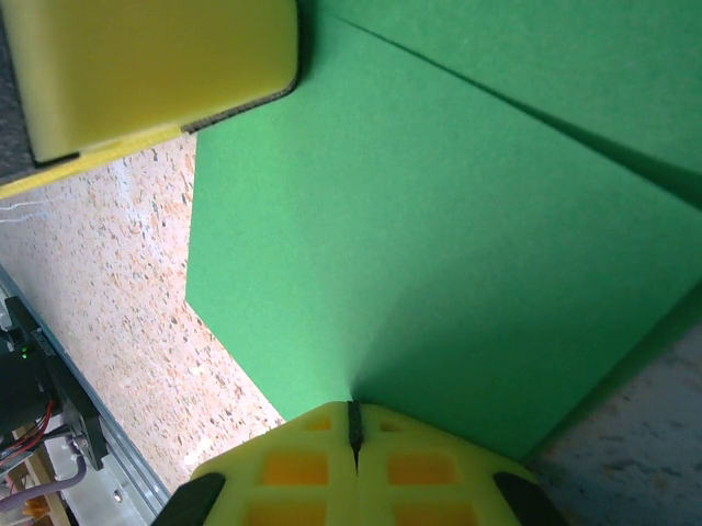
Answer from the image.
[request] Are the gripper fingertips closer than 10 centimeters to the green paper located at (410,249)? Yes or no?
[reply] Yes
